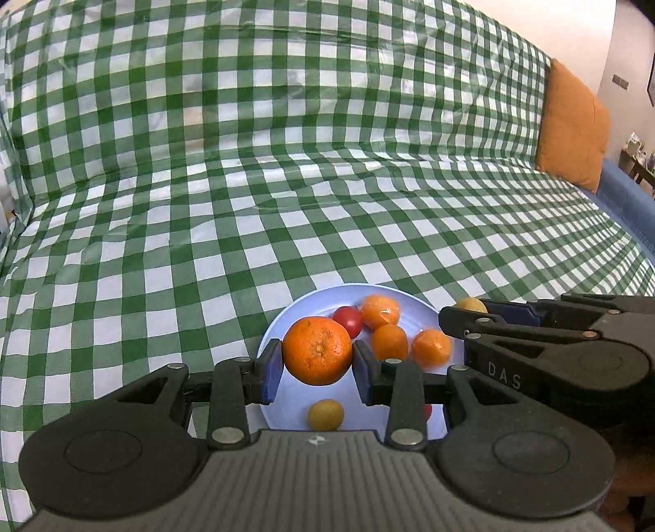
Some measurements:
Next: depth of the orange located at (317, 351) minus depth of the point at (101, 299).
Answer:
Approx. -131 millimetres
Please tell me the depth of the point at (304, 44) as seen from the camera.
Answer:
Approx. 430 millimetres
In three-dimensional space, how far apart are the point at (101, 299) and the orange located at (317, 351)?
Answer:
Approx. 273 millimetres
